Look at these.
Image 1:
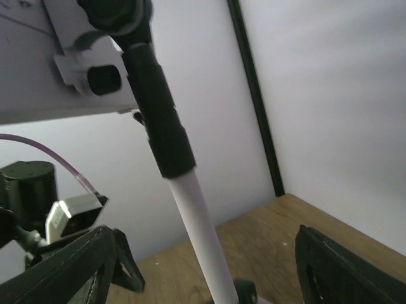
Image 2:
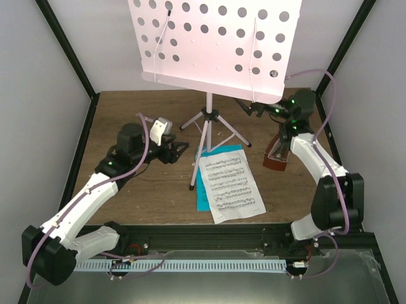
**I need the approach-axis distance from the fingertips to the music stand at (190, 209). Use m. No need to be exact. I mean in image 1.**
0.06 m ahead.

